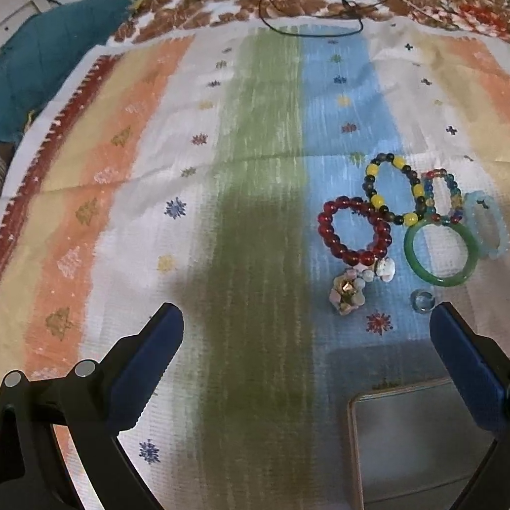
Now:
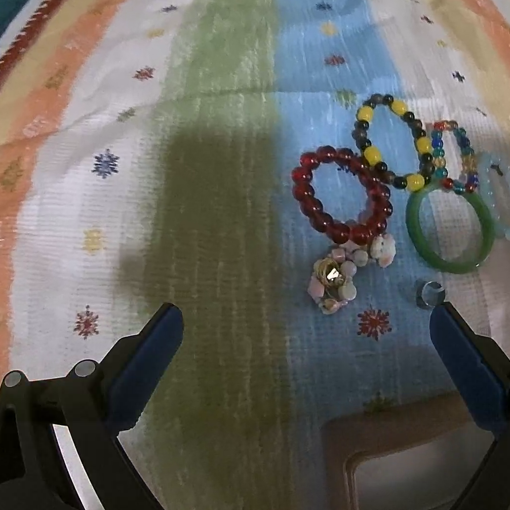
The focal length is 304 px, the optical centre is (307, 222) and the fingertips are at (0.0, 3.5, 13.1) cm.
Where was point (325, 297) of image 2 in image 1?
[341, 302]
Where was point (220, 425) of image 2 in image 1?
[259, 397]
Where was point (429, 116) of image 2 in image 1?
[423, 167]
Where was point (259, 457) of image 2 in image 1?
[288, 426]
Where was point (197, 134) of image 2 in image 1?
[246, 188]
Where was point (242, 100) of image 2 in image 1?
[279, 163]
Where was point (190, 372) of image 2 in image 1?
[238, 357]
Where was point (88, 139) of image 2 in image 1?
[158, 189]
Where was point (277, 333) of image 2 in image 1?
[306, 328]
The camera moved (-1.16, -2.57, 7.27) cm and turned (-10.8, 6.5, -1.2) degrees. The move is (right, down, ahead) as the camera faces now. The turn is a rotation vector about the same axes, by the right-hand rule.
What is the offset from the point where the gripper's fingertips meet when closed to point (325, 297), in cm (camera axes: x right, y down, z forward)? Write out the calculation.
Match in image 1: (341, 302)
Lens distortion: small
Corrected for the turn = (341, 302) rotated by (10.8, -6.5, 1.2) degrees = (305, 243)
Disparity in y = 243 - 297 = -54 px
Pixels from centre = 243 - 222 = 21 px
Depth = (focal length * move down - pixels from centre * move ahead) / disparity = (304 * (-2.57) - 21 * 7.27) / (-54) = (-781.28 - 152.67) / (-54) = -933.95 / (-54) = 17.3 cm
Right of the camera = (x - centre x) * depth / focal length = (325 - 307) * 17.3 / 304 = 1.0 cm
Down from the camera = (y - centre y) * depth / focal length = (297 - 222) * 17.3 / 304 = 4.3 cm
From the fingertips = (right, down, depth) - fingertips = (1.0, 4.3, 17.3) - (0.0, 3.5, 13.1) = (1.0, 0.8, 4.2) cm
If I closed now, would that point be between the fingertips? no
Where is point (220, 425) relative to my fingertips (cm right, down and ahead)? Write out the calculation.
Match in image 1: (259, 397)
Lens distortion: too large to triangulate
Depth ~ 14.1 cm
Right of the camera ~ -4.9 cm
Down from the camera ~ 11.6 cm
From the fingertips = (right, down, depth) - fingertips = (-4.9, 11.6, 14.1) - (0.0, 3.5, 13.1) = (-4.9, 8.1, 1.0) cm
If I closed now, would that point be between the fingertips? no
